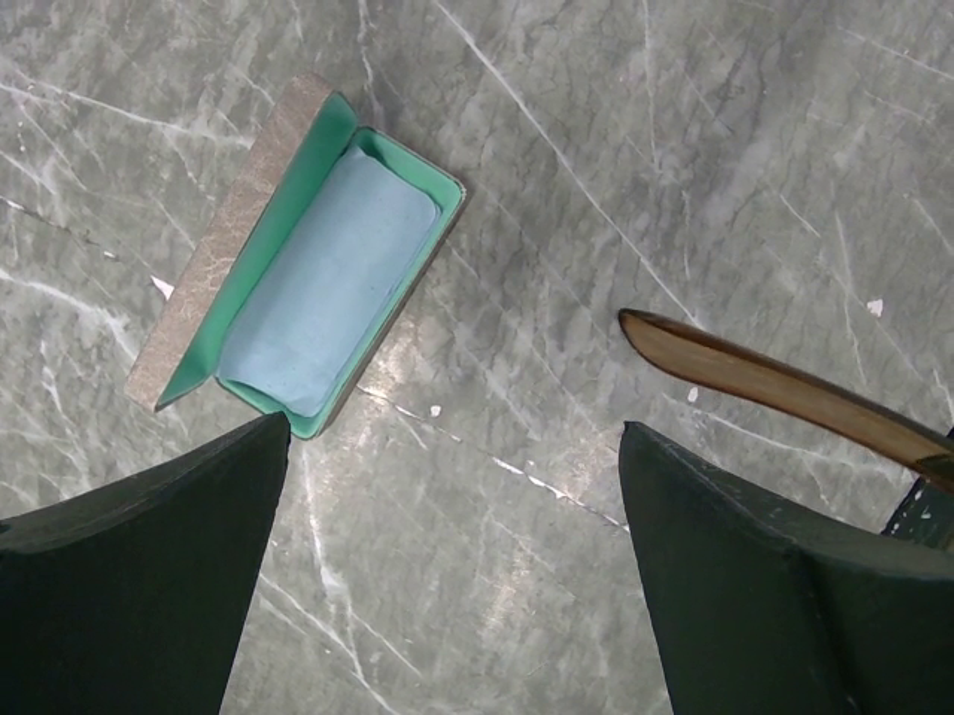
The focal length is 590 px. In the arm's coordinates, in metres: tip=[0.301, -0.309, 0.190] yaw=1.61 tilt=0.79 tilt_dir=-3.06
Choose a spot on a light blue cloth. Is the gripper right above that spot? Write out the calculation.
Light blue cloth: at (330, 283)
Where the gripper would land: (479, 364)
Gap right in the image ≈ -0.079 m
Gap up in the image ≈ 0.043 m
Image right, in the arm's axes = (cos(yaw), sin(yaw)) = (cos(1.61), sin(1.61)) = (-0.039, 0.999)
Image up, in the arm's axes = (-sin(yaw), cos(yaw)) = (-0.999, -0.039)
Move = gap right · image right + gap up · image up = -0.079 · (-0.039, 0.999) + 0.043 · (-0.999, -0.039) = (-0.040, -0.081) m
Goal = tip + move = (0.301, -0.309) + (-0.040, -0.081) = (0.261, -0.390) m
Length of the move = √((-0.040)² + (-0.081)²) = 0.090 m
Lined up (within 0.02 m)? 0.090 ≥ 0.02, so no
